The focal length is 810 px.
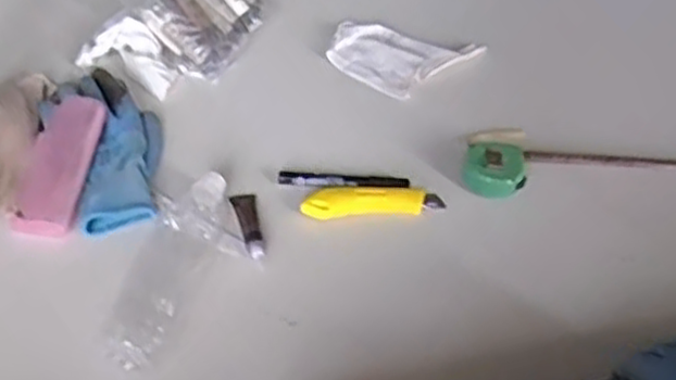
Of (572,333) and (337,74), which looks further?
(337,74)

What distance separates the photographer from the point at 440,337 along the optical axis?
0.754 meters

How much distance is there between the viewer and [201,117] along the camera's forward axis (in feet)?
3.093

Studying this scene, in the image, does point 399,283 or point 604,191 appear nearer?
point 399,283

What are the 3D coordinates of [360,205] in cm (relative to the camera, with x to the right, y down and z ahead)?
(2.4, 1.6, 85.4)

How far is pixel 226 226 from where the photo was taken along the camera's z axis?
32.77 inches

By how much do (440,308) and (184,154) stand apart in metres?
0.348

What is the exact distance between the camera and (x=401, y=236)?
2.719 ft

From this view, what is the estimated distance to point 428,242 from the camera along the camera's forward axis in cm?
82.2

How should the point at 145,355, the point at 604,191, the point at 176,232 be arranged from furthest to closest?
the point at 604,191 > the point at 176,232 > the point at 145,355

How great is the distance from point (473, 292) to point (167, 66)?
1.523 ft

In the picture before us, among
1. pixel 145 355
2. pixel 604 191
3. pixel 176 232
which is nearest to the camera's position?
pixel 145 355

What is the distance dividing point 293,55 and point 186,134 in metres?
0.180

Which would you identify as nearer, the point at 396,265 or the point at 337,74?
the point at 396,265

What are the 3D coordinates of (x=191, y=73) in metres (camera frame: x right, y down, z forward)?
(-0.178, -0.143, 0.986)

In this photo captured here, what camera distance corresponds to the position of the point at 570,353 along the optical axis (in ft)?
2.318

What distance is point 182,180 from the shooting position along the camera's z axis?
899 millimetres

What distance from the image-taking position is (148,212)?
0.822m

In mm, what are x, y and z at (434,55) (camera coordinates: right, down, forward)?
(125, -174, 1037)

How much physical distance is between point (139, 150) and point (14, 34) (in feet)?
0.777

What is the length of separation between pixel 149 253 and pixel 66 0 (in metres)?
0.454

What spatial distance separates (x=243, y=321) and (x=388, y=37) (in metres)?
0.460

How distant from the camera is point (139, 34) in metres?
0.983
